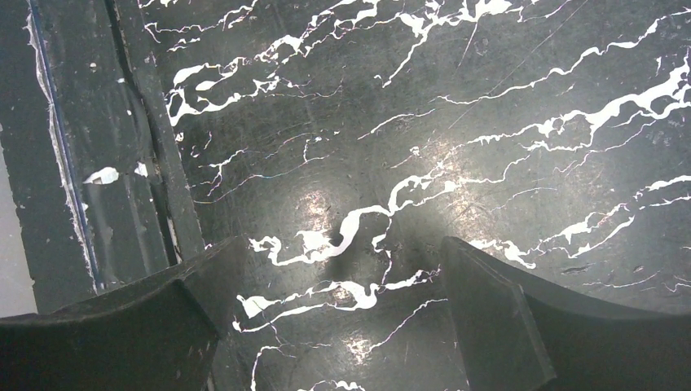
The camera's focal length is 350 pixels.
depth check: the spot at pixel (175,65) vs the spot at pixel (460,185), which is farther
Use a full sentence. Of the pair the spot at pixel (175,65) and the spot at pixel (460,185), the one farther out is the spot at pixel (175,65).
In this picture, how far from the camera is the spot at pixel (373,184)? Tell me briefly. The depth of the spot at pixel (373,184) is 23.6 centimeters.
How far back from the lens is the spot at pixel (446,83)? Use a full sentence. Seen from the camera, the spot at pixel (446,83) lies at a depth of 23.1 centimeters.
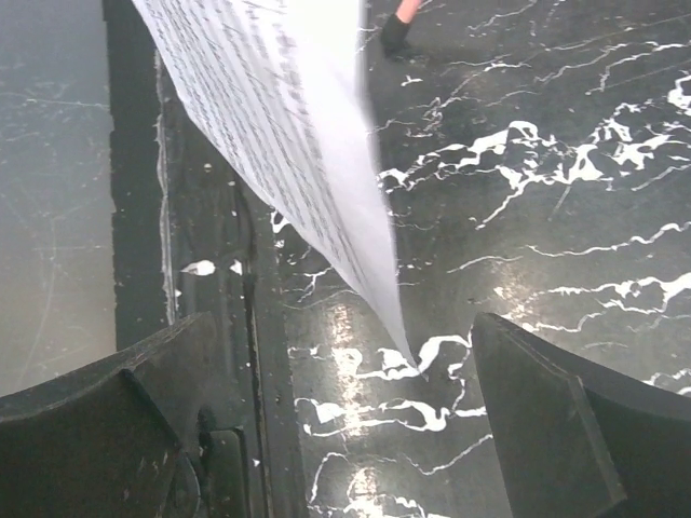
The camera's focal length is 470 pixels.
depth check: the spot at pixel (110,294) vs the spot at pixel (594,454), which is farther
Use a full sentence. Of the pair the spot at pixel (110,294) and the spot at pixel (594,454), the one farther out is the spot at pixel (110,294).
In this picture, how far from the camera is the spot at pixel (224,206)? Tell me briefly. The depth of the spot at pixel (224,206) is 40.2 centimeters.
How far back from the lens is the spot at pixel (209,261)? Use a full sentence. Seen from the camera, the spot at pixel (209,261) lies at a depth of 39.4 centimeters.
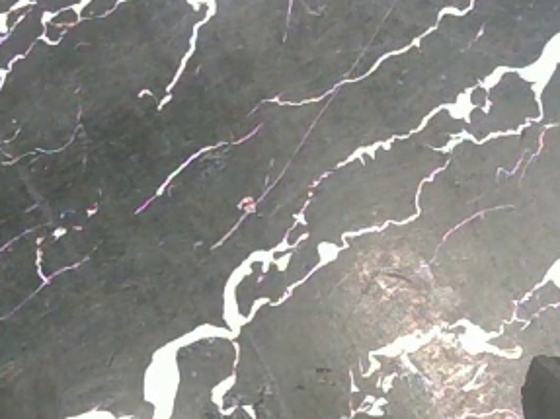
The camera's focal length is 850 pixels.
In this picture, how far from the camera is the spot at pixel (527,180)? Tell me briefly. The depth of the spot at pixel (527,180) is 28.8 centimeters.
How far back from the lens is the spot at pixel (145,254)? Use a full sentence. Seen from the camera, the spot at pixel (145,254) lies at a depth of 29.2 centimeters.
